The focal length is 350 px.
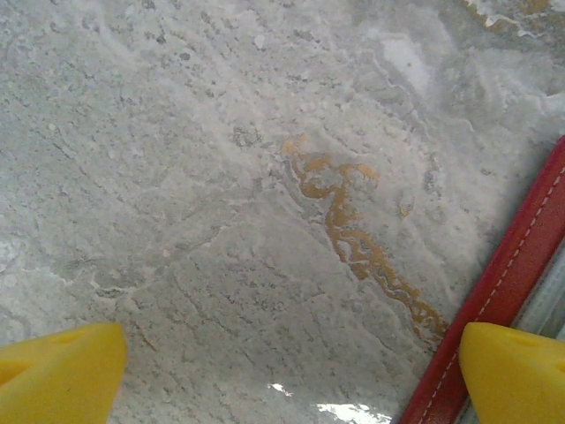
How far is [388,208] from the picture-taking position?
0.314 feet

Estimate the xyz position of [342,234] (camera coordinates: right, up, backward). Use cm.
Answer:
(1.5, -0.6, -9.7)

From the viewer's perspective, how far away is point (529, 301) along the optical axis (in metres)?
0.092

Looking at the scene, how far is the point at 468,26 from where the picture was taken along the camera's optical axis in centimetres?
9.2

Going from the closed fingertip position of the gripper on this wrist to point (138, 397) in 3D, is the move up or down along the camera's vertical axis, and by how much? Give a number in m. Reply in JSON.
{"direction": "down", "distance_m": 0.020}

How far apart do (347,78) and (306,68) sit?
1.1 centimetres

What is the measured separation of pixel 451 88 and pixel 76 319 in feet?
0.411

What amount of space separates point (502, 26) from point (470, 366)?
90 mm

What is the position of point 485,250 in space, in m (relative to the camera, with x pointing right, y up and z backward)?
(0.055, -0.010, -0.095)

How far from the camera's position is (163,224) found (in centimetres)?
9.9

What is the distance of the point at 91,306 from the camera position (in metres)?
0.101

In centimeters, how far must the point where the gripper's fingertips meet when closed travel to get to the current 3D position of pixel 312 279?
1.8

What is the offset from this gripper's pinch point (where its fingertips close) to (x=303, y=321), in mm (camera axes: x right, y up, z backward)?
(3, 4, -6)

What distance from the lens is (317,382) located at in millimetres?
99

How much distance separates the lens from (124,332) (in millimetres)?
101

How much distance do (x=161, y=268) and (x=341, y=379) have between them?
0.061 m

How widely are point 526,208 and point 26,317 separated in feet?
0.480

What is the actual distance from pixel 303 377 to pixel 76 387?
5.7cm

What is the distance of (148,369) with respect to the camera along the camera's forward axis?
0.332 feet

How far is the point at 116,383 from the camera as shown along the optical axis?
0.296 feet

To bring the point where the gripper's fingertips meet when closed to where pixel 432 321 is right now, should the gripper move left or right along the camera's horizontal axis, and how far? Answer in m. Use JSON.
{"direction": "right", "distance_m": 0.040}

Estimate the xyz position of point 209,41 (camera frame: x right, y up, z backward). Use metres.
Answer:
(-0.021, 0.047, -0.095)
